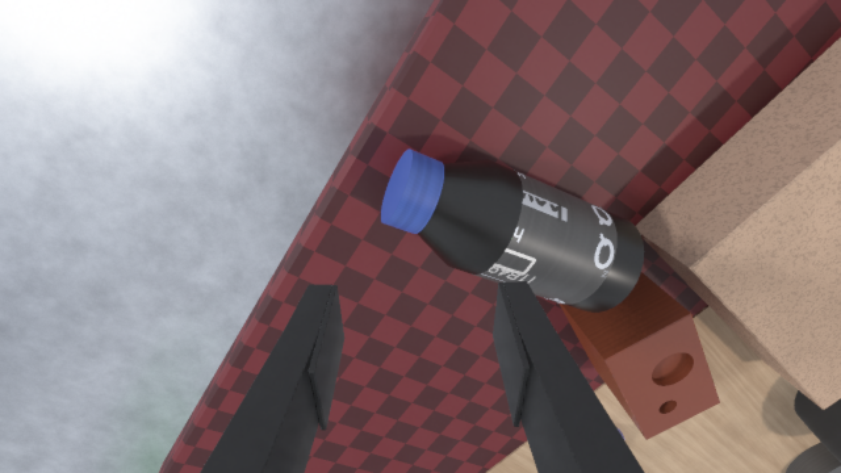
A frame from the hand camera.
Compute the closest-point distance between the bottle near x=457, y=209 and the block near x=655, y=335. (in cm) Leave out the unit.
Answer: 1.1
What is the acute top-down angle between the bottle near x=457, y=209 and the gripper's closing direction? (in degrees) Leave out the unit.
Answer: 25
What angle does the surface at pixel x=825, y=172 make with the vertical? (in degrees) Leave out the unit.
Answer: 90
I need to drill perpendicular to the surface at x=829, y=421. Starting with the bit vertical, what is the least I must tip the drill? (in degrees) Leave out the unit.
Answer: 83
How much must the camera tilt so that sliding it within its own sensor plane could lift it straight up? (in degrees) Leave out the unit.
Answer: 62
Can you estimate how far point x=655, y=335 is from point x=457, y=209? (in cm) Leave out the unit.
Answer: 10.6
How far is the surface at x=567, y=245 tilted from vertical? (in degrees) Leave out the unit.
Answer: 68
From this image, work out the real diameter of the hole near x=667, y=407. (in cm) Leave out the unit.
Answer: 0.9
